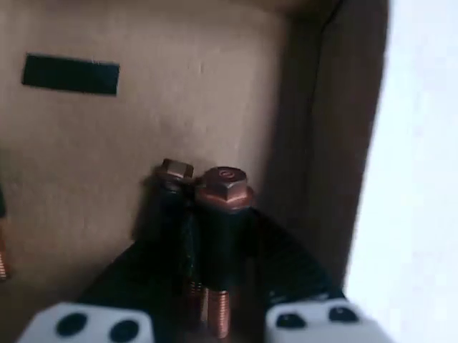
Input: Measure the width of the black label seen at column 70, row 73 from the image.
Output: about 1.8 cm
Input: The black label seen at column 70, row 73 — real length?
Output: about 5.0 cm
